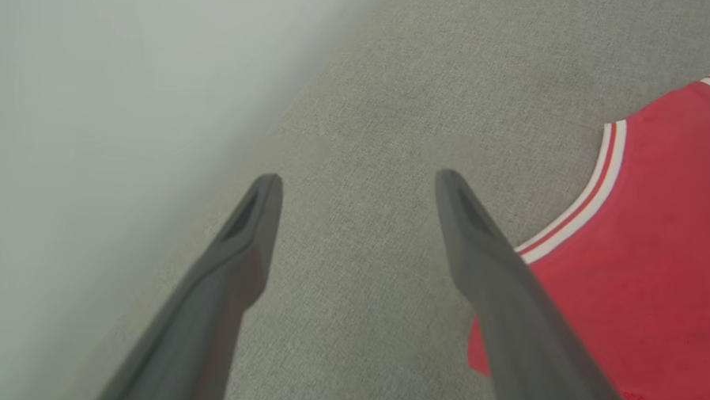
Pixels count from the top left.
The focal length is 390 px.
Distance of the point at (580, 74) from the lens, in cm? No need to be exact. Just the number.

31

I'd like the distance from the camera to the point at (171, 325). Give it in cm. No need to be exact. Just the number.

7

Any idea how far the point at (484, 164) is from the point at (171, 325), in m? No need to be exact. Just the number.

0.26

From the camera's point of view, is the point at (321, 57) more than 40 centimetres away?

yes

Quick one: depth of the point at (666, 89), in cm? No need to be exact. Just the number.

28

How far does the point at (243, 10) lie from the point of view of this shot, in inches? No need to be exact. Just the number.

18

